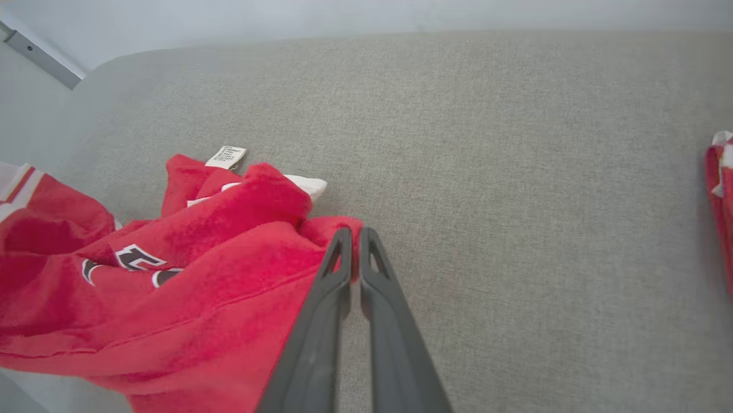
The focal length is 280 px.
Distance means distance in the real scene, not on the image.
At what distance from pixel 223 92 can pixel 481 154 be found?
28.2 cm

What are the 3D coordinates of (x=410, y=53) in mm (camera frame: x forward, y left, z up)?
(278, -44, 150)

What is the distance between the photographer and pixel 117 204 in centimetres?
27.9

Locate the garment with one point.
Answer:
(201,276)

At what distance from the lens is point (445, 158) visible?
0.706ft

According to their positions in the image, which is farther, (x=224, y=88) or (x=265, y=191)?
(x=224, y=88)

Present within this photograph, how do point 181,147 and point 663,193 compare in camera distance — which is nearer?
point 663,193

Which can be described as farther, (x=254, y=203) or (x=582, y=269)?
(x=582, y=269)

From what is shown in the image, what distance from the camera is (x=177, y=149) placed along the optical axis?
286 millimetres

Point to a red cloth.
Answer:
(721, 194)

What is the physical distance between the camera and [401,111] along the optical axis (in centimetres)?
24.3

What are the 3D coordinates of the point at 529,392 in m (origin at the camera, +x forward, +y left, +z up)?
(0.153, -0.091, -0.105)

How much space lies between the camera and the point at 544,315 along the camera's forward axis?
0.536ft

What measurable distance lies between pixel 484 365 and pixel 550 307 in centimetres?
5.2

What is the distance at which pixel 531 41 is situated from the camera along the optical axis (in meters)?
0.256

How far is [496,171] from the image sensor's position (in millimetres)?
202

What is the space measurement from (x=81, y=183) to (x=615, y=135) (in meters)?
0.523

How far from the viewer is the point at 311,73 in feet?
0.962

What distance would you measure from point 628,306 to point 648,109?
14.9 cm
